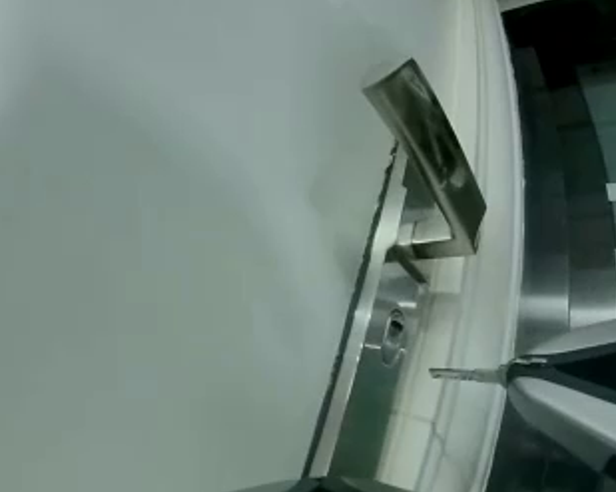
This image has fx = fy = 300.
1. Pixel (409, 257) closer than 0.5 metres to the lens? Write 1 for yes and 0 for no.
1
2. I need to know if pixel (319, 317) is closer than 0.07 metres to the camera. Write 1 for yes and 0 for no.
0
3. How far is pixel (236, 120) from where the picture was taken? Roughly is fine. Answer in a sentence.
It's about 0.15 metres away.
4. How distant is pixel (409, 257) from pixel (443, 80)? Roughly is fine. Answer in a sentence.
They're about 0.28 metres apart.
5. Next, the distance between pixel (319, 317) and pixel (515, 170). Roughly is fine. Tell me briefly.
0.37 metres
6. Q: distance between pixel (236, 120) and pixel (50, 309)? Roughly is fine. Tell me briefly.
Just about 0.11 metres.
